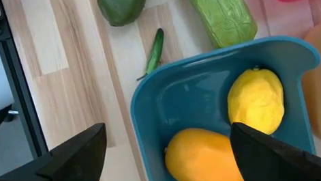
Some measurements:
Query: How far ahead of the fingertips, along the approach axis, is the orange fruit near (204, 159)? Tell me briefly.
Result: 65 millimetres ahead.
Query: Horizontal alignment with the orange fruit near (204, 159) requires moving which way, left or right? Tell me briefly.
Result: Confirmed: right.
Query: fingertips—the lemon near (257, 99) distance? Tell me briefly.
Result: Roughly 118 millimetres.
